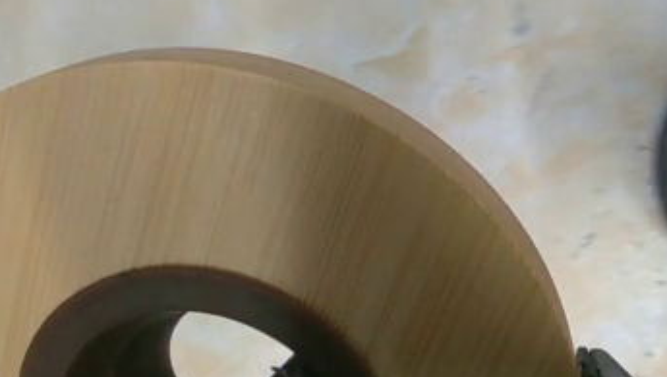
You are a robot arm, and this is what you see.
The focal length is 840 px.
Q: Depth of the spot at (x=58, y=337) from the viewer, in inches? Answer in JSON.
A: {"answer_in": 5.2}
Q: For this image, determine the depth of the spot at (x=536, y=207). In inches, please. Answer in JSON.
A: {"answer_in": 11.4}
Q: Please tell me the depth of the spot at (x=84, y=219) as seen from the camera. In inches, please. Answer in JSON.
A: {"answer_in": 4.9}
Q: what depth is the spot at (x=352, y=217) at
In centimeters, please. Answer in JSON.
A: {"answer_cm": 11.8}
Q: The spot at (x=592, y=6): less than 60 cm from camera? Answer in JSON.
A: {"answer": true}
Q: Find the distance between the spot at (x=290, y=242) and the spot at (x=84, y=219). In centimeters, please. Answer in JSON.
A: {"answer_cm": 3.0}
